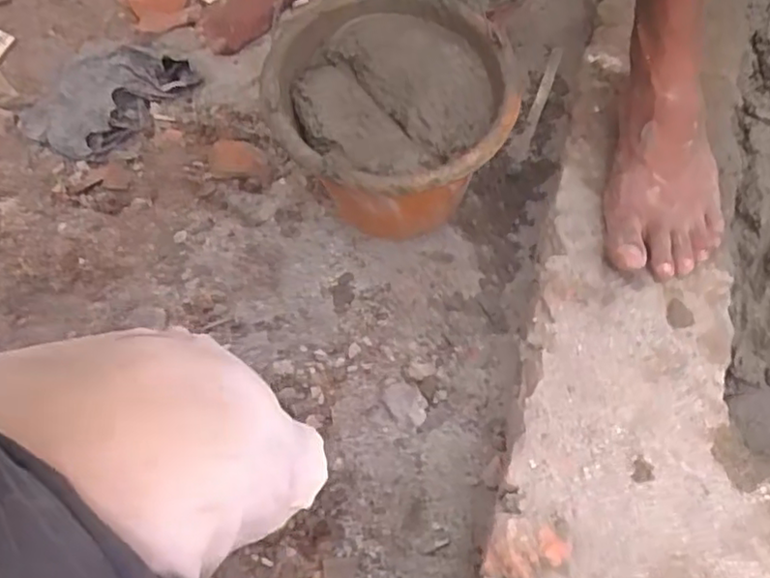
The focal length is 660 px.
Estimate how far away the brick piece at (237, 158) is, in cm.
80.7
